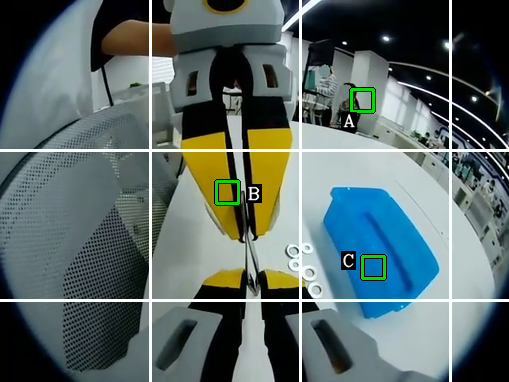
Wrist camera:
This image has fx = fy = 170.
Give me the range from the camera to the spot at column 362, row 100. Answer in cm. About 289.0 cm from the camera.
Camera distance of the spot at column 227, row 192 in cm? Depth: 6.5 cm.
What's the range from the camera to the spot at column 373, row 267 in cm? Close to 11.8 cm.
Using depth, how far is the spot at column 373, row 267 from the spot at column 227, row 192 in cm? Looks like 15.0 cm.
